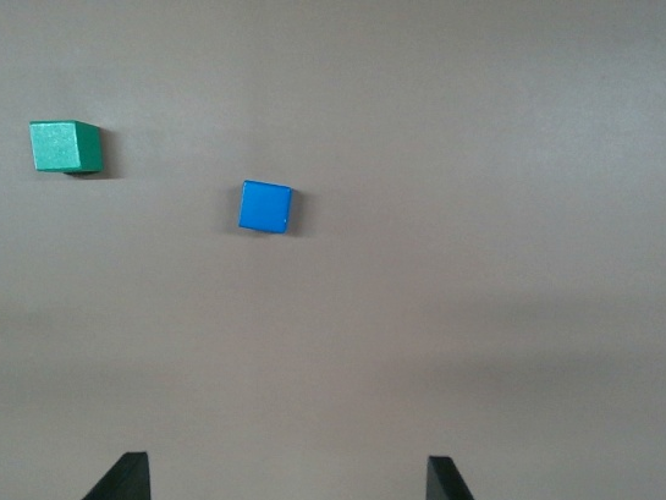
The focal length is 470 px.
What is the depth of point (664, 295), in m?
0.561
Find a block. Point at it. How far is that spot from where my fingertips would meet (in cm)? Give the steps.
Where the fingertips would meet: at (293, 467), depth ≈ 16.4 cm
Block: at (67, 146), depth ≈ 48.8 cm
Forward = object depth − fingertip depth = 48.8 − 16.4 = 32.4 cm
Right of the fingertips ≈ -25.6 cm
Down from the fingertips ≈ -21.5 cm
Total distance = √(forward² + right² + down²) = √(32.4² + (-25.6)² + (-21.5)²) = 46.6 cm
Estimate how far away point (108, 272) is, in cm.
56.2
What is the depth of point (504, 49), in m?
0.510
